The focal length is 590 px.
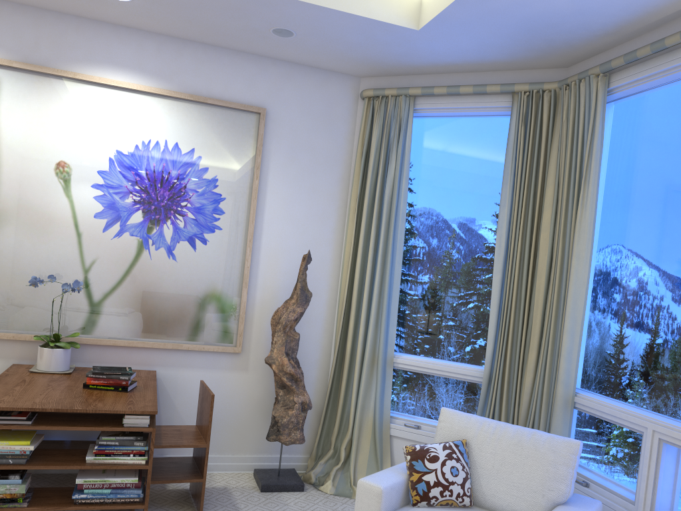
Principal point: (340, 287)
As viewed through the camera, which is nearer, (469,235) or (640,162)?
(640,162)

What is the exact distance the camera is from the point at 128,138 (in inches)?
129

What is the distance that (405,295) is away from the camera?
11.8 feet

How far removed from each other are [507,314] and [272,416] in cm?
144

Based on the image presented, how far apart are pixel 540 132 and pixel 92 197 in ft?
8.11

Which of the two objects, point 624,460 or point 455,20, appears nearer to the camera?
point 624,460

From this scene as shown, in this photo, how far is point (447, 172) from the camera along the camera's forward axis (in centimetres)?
351

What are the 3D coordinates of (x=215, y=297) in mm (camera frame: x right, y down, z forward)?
(-741, 59, 3481)

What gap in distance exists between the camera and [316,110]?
142 inches

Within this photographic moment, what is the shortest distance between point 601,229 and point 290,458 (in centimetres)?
224

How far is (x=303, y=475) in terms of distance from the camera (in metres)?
3.54

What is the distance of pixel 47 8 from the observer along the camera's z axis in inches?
123

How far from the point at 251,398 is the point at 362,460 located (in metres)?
0.76

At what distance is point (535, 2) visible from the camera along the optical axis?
8.17 ft

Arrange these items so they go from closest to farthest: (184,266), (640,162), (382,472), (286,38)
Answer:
1. (382,472)
2. (640,162)
3. (286,38)
4. (184,266)

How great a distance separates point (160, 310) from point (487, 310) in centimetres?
188

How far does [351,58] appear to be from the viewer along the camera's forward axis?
3.38 meters

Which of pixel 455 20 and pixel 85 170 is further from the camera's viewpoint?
pixel 85 170

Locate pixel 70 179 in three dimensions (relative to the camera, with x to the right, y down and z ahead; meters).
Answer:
(-1.47, -0.58, 3.21)

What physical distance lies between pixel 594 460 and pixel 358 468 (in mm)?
1352

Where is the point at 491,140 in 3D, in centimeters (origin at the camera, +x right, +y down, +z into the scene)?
(87, -85, 340)

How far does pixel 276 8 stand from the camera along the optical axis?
111 inches

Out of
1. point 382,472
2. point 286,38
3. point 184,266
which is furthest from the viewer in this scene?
point 184,266
